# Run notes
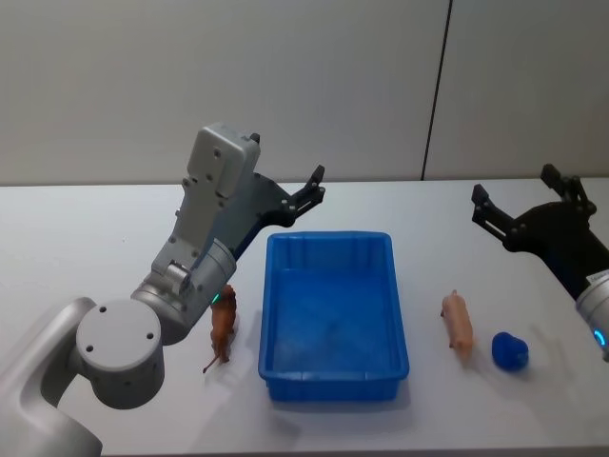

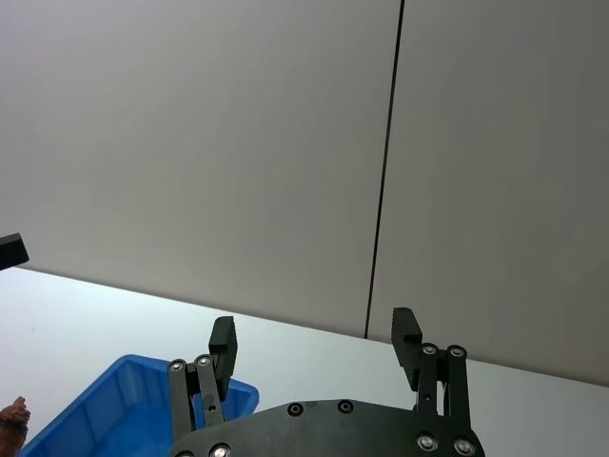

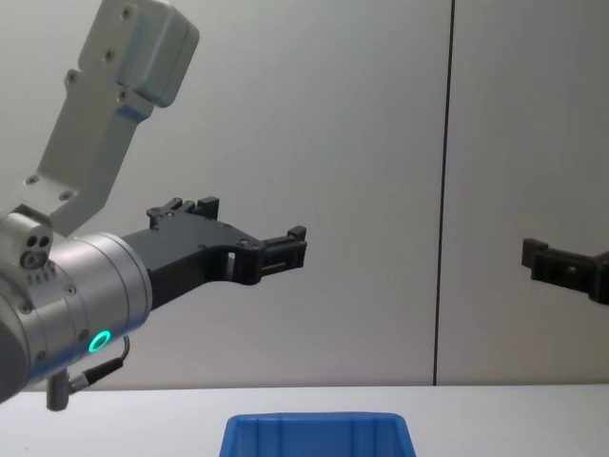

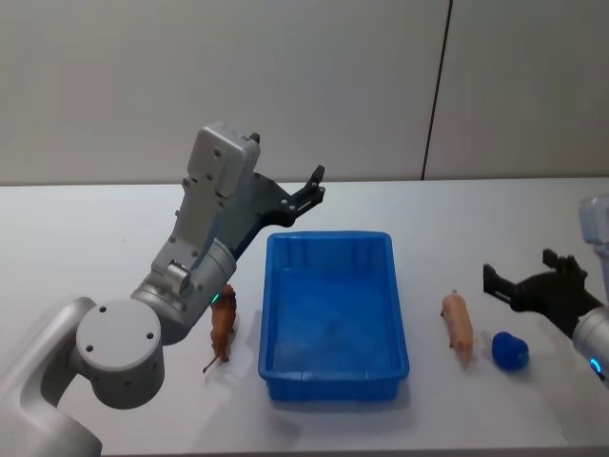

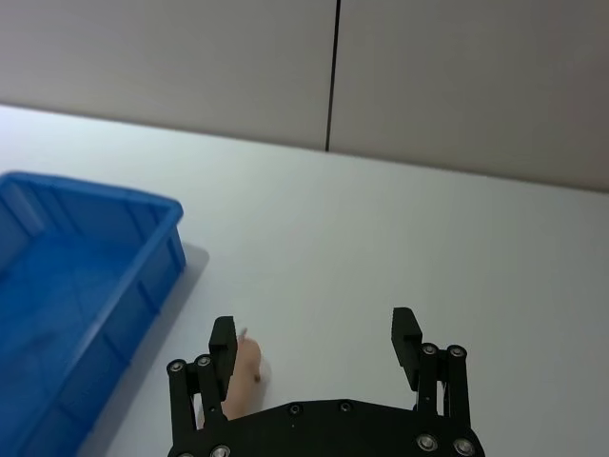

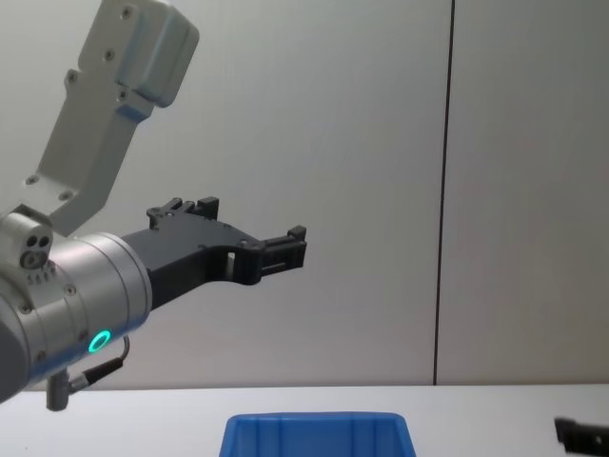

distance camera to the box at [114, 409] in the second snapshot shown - 0.43 metres
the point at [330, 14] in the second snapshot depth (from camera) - 0.44 metres
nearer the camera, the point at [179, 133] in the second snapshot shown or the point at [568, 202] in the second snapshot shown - the point at [568, 202] in the second snapshot shown
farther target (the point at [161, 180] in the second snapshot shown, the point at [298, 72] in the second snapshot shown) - the point at [161, 180] in the second snapshot shown
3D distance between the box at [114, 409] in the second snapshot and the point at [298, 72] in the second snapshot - 0.46 metres
